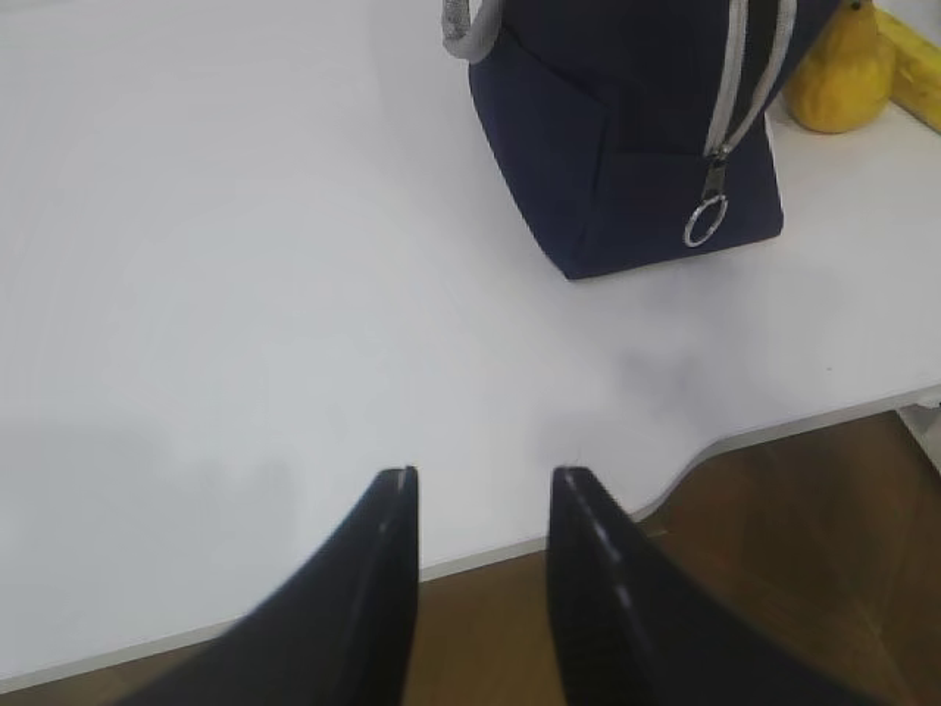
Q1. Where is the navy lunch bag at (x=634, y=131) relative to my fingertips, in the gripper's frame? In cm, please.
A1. right 7 cm, up 4 cm and forward 25 cm

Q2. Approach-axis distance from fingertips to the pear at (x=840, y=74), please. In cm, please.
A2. 37 cm

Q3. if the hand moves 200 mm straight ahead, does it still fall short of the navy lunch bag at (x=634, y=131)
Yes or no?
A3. yes

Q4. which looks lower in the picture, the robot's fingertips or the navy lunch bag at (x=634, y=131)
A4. the robot's fingertips

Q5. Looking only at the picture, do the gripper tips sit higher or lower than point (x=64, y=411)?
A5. lower

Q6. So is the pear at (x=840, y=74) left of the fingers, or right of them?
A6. right

